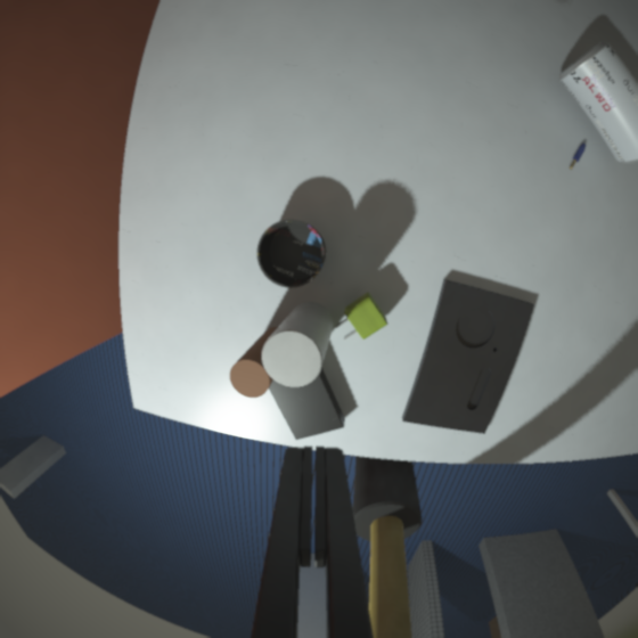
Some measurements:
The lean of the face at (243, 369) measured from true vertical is 90°.
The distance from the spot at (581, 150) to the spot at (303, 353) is 33 cm.
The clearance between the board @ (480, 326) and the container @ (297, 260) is 11 cm.
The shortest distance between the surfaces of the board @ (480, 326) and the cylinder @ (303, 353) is 9 cm.
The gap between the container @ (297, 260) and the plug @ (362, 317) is 4 cm.
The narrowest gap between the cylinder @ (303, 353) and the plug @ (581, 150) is 28 cm.
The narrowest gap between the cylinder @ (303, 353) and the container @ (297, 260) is 2 cm.
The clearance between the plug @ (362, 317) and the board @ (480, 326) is 4 cm.
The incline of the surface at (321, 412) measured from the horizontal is 0°.
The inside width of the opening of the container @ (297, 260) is 5 cm.
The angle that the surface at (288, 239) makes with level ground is 0°.
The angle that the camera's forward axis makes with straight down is 17°.
